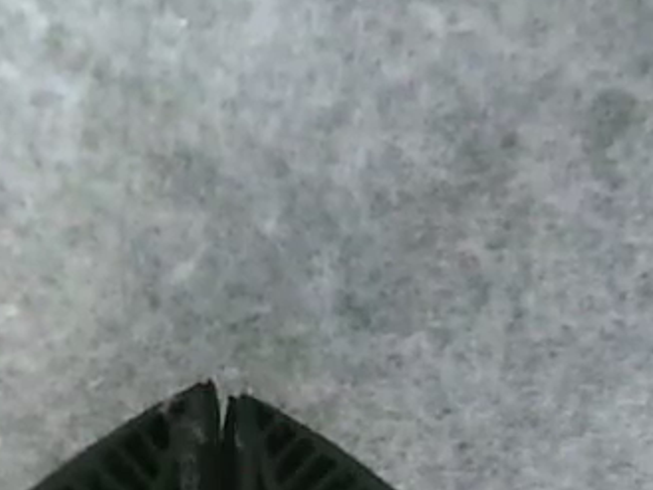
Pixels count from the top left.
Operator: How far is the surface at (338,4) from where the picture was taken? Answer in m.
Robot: 0.111 meters
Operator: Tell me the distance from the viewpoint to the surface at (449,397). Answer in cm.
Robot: 13.0 centimeters
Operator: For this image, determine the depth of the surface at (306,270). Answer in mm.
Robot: 121 millimeters
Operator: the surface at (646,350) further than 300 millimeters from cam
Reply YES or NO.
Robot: NO
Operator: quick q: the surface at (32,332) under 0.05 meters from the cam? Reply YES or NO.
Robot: NO
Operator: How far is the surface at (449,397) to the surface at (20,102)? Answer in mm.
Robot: 71 millimeters
